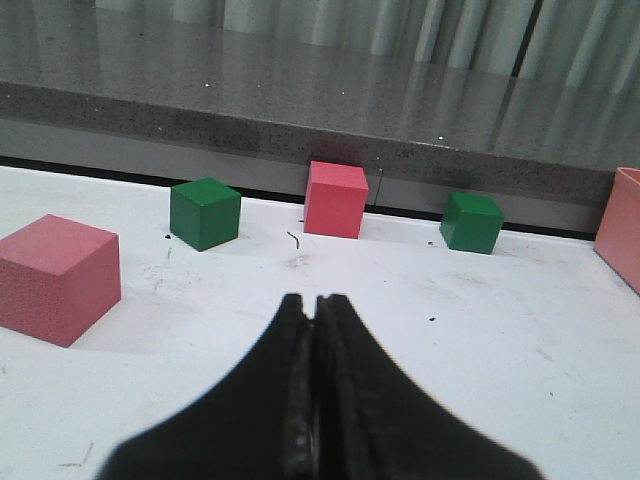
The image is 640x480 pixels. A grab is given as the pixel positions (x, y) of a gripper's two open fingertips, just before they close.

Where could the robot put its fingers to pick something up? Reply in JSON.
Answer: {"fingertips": [[163, 207], [253, 221]]}

